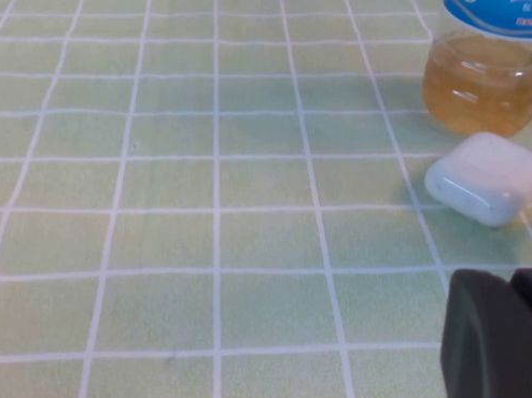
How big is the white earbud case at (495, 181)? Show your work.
Actual size ≈ 4.3 cm
Opposite edges: (445, 156), (531, 200)
Size in pixels = sqrt((531 - 445)^2 + (200 - 156)^2) = 97 px
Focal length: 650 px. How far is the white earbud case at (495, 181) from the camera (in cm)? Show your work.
Depth = focal length * actual size / size in pixels = 650 * 4.3 / 97 = 28.8 cm
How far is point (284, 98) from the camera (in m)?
0.381
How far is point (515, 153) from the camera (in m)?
0.314
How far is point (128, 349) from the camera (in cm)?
25.0
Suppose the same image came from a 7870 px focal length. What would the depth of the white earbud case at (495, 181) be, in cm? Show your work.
Depth = focal length * actual size / size in pixels = 7870 * 4.3 / 97 = 348.9 cm
